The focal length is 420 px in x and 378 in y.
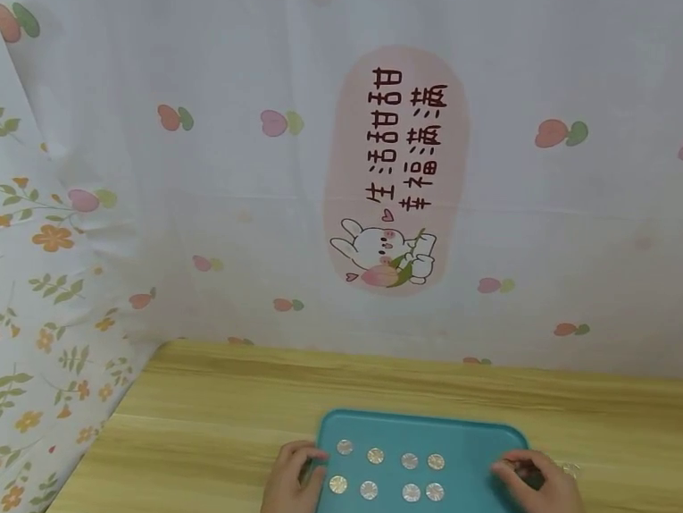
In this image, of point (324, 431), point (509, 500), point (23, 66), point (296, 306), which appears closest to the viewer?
point (23, 66)

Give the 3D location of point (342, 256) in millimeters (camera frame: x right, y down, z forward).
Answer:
(2, 1, 609)

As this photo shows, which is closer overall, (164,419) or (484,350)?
(164,419)

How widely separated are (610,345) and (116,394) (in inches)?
31.41

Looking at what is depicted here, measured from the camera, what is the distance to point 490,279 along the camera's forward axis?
595 millimetres

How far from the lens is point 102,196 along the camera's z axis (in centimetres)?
49.6

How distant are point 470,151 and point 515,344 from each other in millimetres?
387

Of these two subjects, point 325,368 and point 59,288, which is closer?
point 59,288

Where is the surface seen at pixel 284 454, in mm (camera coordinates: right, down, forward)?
(-76, 293, 543)

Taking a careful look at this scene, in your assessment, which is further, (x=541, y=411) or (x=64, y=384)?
(x=541, y=411)

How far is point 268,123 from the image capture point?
487mm

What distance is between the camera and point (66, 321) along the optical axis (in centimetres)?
56.8

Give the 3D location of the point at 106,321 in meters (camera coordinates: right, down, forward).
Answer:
(-0.348, 0.107, 0.617)

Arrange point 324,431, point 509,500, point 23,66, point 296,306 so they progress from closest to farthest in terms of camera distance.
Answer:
point 23,66
point 509,500
point 324,431
point 296,306

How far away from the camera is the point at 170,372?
71.9cm

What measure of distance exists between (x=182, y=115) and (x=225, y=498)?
0.539 m

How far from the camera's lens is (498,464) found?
0.514 meters

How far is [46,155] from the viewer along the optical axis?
1.478 ft

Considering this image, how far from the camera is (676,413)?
0.629 meters

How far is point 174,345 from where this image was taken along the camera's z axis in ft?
2.537

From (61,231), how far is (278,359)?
1.313ft

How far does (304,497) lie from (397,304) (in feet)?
1.053

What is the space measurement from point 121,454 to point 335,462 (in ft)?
1.021
